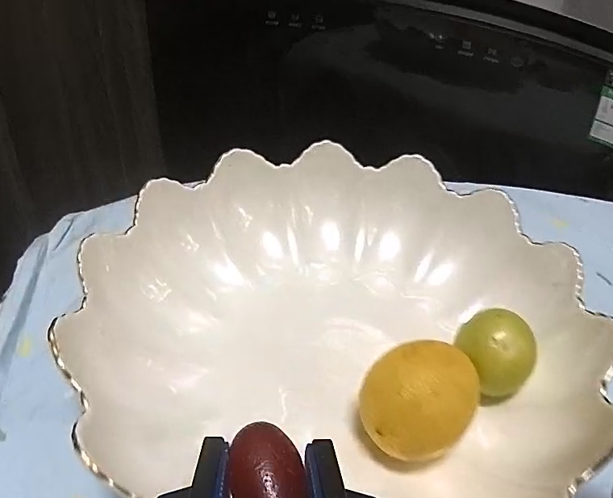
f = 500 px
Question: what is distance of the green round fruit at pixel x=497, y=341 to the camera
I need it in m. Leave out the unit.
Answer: 0.236

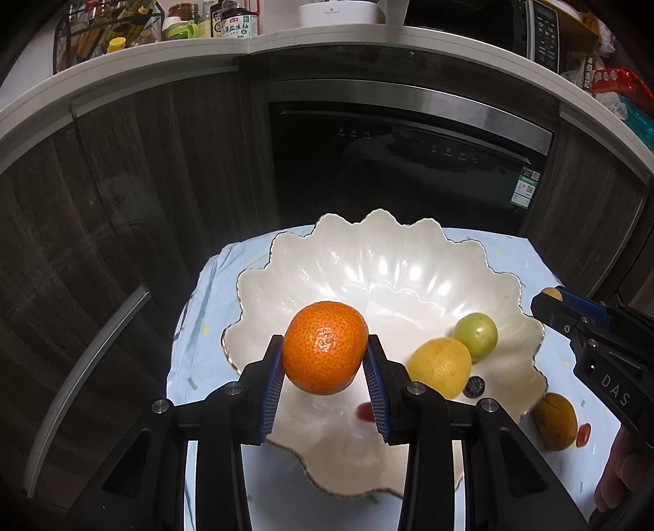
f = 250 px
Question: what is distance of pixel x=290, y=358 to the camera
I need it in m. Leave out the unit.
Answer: 0.097

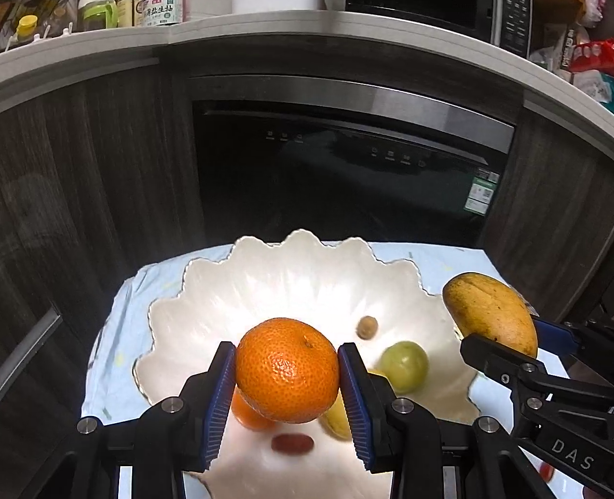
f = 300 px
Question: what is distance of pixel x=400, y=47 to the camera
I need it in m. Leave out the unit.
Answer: 0.359

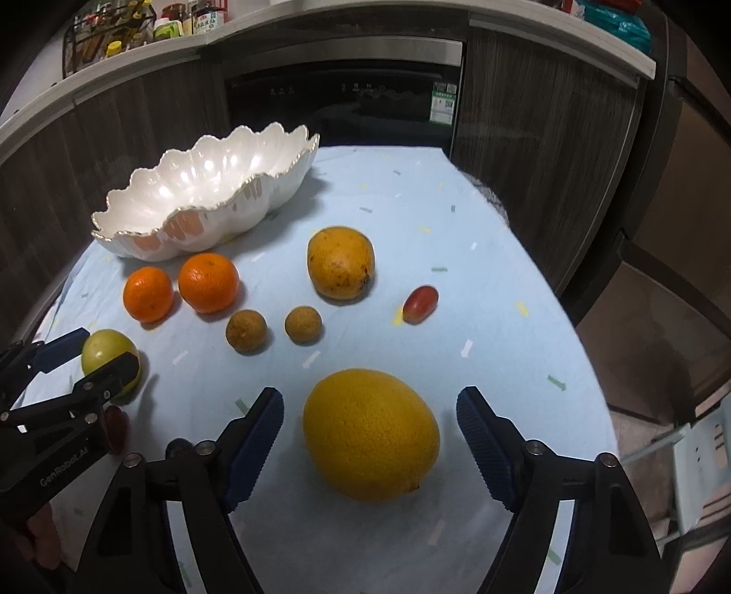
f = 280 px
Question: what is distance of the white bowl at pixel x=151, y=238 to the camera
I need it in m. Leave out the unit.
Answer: 0.167

